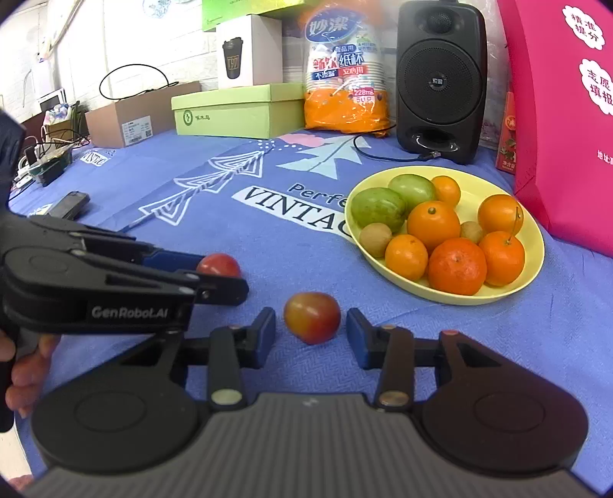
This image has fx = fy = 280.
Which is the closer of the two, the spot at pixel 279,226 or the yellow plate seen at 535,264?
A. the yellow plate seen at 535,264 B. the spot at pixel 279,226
A
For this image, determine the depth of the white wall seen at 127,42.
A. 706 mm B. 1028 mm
A
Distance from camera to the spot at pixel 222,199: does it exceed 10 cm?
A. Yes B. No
A
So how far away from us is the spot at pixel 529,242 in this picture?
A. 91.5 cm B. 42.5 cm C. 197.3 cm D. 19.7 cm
D
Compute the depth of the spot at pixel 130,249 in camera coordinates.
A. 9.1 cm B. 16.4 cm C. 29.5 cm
B
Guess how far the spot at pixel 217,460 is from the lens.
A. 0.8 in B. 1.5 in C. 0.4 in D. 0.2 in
B
